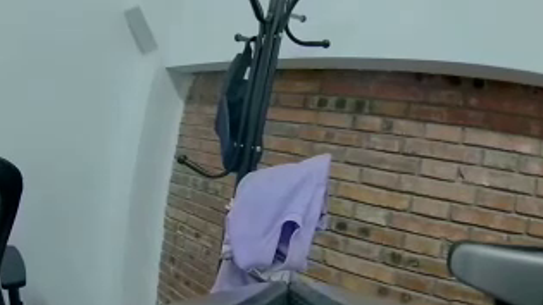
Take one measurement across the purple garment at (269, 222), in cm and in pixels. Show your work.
Actual size ≈ 12.7 cm
Edge pixels: (228, 214), (314, 231)
Size in pixels = √((314 − 228)² + (231 − 214)²) = 88 px
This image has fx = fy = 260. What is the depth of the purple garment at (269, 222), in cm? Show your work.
Depth = focal length × actual size / size in pixels = 260 × 12.7 / 88 = 37.5 cm
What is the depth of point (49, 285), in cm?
86.7
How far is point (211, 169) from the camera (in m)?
1.123
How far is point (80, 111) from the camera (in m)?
0.943
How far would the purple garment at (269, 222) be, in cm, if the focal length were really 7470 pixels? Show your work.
Depth = focal length × actual size / size in pixels = 7470 × 12.7 / 88 = 1078.1 cm
